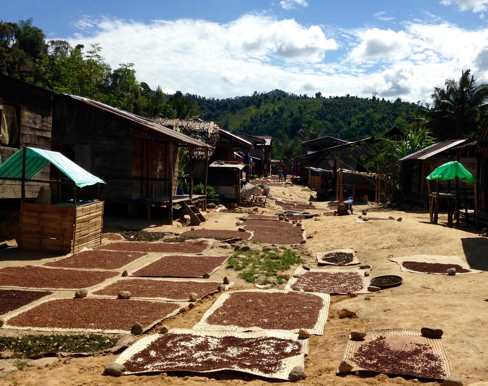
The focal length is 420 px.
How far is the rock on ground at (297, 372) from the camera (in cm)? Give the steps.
Endpoints: (288, 374), (307, 374)
True size ≈ 18.3 cm
Size in the image = 307 - 288 = 19 px
Depth = focal length · true size / size in the image = 420 · 18.3 / 19 = 404.5 cm
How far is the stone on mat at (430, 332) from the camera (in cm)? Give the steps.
Endpoints: (420, 331), (443, 332)
True size ≈ 25.3 cm
Size in the image = √((443 - 420)² + (332 - 331)²) = 23 px
Depth = focal length · true size / size in the image = 420 · 25.3 / 23 = 462.0 cm
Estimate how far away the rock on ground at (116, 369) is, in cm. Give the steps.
Endpoints: (105, 366), (126, 371)
True size ≈ 21.9 cm
Size in the image = √((126 - 105)² + (371 - 366)²) = 22 px
Depth = focal length · true size / size in the image = 420 · 21.9 / 22 = 418.1 cm
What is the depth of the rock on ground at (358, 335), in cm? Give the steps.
Endpoints: (350, 334), (366, 334)
True size ≈ 18.7 cm
Size in the image = 366 - 350 = 16 px
Depth = focal length · true size / size in the image = 420 · 18.7 / 16 = 490.9 cm
